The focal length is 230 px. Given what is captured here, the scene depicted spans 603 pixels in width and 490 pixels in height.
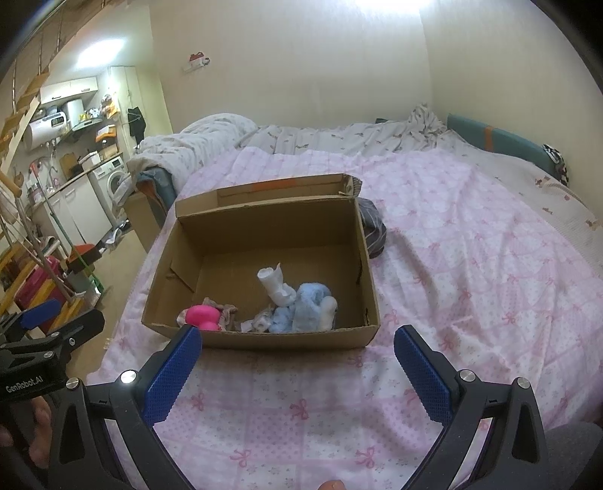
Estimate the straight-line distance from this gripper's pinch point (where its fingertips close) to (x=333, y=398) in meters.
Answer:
0.152

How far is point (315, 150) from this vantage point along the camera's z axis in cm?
92.2

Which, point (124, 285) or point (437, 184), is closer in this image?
point (437, 184)

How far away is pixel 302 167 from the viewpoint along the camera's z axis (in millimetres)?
787

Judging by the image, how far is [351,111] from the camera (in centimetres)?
142.6

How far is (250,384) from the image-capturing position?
0.253 metres

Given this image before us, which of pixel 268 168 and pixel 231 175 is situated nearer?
pixel 231 175

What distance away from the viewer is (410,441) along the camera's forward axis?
6.44 inches

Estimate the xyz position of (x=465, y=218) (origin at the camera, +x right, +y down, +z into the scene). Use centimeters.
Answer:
(37.8, -9.7, 42.4)

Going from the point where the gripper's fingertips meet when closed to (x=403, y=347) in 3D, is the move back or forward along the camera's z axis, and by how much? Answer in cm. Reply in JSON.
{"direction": "back", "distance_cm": 3.6}

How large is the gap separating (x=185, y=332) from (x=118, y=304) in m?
1.547

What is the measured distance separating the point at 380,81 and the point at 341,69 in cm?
30.2

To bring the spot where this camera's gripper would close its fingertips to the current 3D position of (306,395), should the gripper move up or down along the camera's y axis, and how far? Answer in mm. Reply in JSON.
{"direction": "down", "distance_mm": 115}

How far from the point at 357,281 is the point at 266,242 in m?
0.165

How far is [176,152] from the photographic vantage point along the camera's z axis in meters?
0.636

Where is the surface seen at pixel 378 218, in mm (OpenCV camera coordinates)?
(147, -80, 408)

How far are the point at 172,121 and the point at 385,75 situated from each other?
1.711 meters

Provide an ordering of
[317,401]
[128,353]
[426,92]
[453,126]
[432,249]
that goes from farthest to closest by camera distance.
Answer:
[426,92], [453,126], [432,249], [128,353], [317,401]

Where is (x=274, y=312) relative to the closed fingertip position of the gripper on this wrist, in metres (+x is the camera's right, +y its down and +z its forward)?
(-0.035, 0.034, 0.182)

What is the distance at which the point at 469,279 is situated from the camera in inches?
11.53

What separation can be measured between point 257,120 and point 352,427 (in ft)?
5.952

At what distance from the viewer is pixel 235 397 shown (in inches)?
9.49

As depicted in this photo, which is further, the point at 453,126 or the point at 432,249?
the point at 453,126

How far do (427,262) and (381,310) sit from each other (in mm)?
129

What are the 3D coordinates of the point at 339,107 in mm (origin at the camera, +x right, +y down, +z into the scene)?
(294, -1129, 1410)

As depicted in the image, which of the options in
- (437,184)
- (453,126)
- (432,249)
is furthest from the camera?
(453,126)

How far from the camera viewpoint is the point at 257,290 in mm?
362
